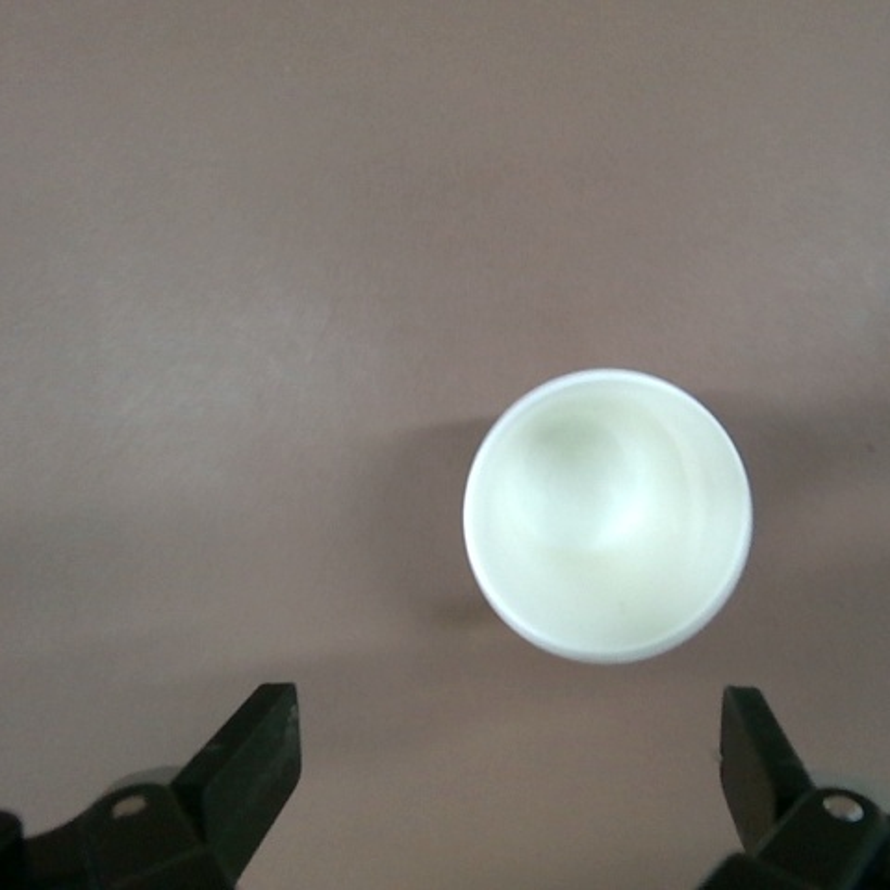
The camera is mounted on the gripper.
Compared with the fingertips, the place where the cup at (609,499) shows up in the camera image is higher.
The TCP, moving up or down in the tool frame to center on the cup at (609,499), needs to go 4 centimetres up.
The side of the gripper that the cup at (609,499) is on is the right.
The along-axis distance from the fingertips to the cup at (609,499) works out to 11 centimetres.
